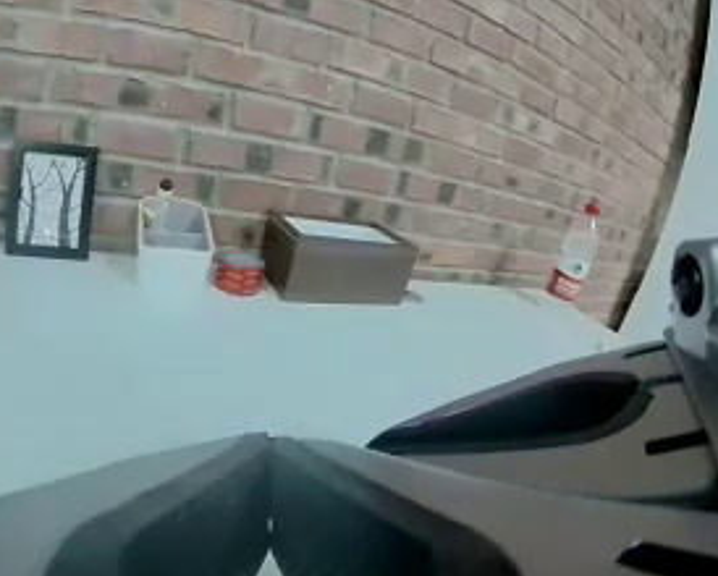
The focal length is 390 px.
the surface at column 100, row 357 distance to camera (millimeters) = 300
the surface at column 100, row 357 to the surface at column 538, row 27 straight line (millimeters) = 914
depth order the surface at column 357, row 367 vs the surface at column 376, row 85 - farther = surface at column 376, row 85
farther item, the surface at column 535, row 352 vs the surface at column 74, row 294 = surface at column 535, row 352
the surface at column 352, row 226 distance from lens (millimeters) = 637
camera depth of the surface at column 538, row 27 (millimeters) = 686
